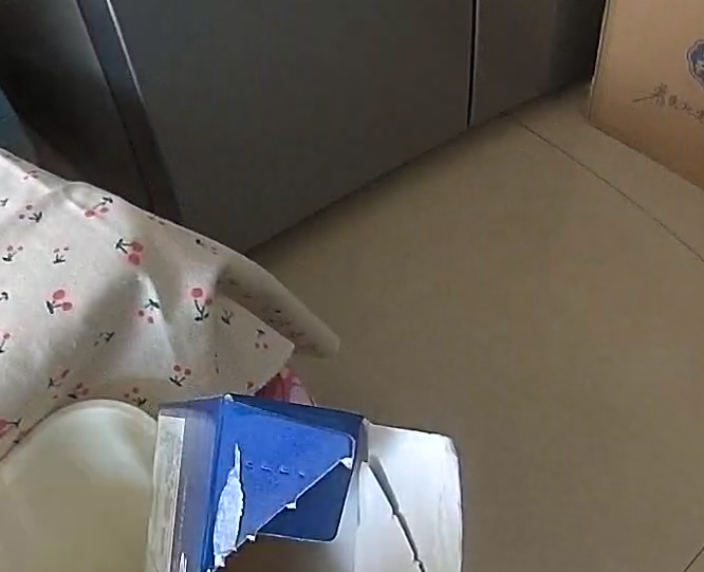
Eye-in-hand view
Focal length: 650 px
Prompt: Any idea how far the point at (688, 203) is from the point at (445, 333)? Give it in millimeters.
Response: 452 mm

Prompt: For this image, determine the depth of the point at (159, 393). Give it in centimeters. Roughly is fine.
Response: 33 cm

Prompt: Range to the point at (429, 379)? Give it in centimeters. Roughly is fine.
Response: 63 cm

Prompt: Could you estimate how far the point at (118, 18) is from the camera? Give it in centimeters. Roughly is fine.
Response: 43 cm

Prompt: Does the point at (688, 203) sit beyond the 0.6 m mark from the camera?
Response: Yes

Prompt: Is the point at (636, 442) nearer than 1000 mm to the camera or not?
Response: Yes

